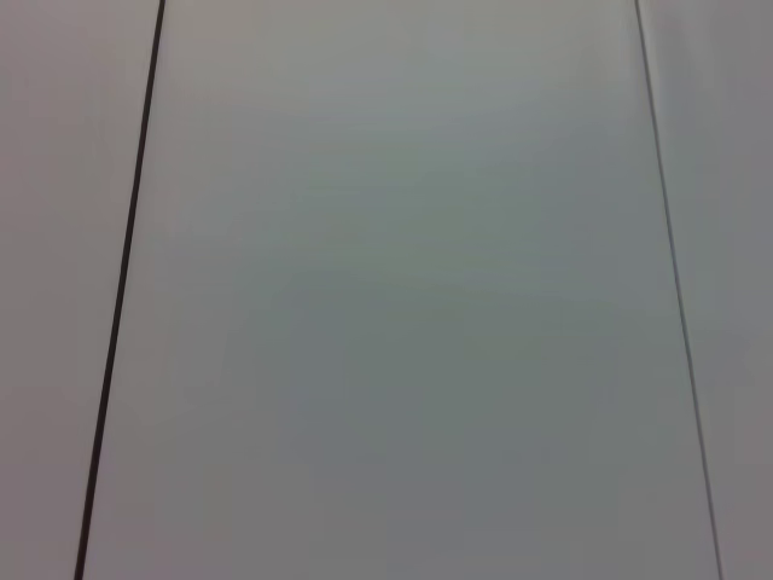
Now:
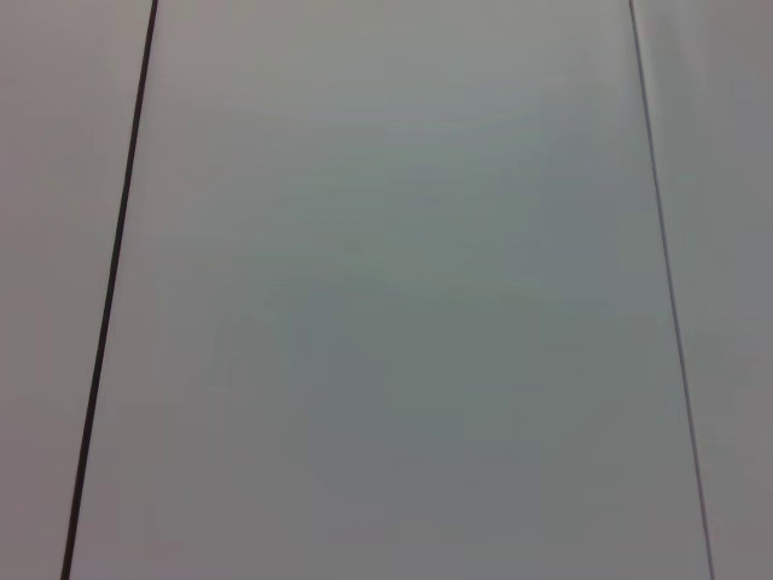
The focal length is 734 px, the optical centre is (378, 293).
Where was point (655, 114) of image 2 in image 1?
[660, 109]
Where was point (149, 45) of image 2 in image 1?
[156, 44]
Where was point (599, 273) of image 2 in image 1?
[607, 268]
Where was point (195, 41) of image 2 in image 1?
[202, 40]
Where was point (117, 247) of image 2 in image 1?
[127, 244]
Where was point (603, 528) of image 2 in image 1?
[613, 522]
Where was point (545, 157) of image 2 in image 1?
[551, 153]
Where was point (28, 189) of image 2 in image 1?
[38, 187]
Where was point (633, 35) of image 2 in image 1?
[638, 31]
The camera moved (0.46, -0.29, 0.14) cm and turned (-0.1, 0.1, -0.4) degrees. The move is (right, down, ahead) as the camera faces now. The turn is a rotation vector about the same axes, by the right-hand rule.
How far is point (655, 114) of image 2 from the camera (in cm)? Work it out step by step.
In image 1: (660, 109)
Lens distortion: small
Without the rotation = (660, 109) rotated by (0.1, -0.1, 0.4) degrees = (660, 110)
Disparity in x = 660 - 655 = 5 px, too small to triangulate
Depth by eye ≈ 53.4 cm
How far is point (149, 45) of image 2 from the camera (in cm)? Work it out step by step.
In image 1: (156, 44)
Lens distortion: small
Without the rotation = (156, 44) rotated by (0.1, -0.1, 0.4) degrees = (156, 41)
Disparity in x = 156 - 149 = 7 px, too small to triangulate
Depth by eye ≈ 44.8 cm
